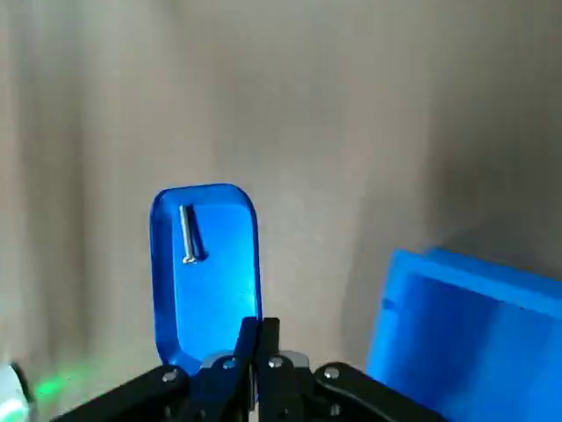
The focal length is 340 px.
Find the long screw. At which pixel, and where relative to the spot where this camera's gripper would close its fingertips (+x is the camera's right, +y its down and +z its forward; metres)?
(186, 234), offset (-0.039, -0.044, 0.014)

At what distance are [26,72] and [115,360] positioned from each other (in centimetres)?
55.4

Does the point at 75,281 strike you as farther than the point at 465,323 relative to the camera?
Yes

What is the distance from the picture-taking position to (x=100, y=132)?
51.8 centimetres

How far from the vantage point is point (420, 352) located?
0.278 metres

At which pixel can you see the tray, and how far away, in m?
(206, 265), 0.171 m

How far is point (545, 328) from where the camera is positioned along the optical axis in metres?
0.226

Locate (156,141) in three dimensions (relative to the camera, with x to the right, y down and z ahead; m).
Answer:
(-0.164, -0.092, 0.445)

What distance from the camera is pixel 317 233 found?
0.325m

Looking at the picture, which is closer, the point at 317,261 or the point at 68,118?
the point at 317,261

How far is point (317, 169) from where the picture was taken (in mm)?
317

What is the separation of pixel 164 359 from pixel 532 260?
24.3 cm

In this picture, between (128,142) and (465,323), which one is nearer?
(465,323)

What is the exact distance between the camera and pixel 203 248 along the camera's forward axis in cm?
17.0

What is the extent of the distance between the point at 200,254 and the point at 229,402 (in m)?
0.091

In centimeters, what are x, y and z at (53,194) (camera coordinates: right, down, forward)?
(-42.8, -3.3, 63.1)

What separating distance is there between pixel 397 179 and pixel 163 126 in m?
0.302

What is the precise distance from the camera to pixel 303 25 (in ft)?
1.005

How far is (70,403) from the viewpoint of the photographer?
27.30 inches
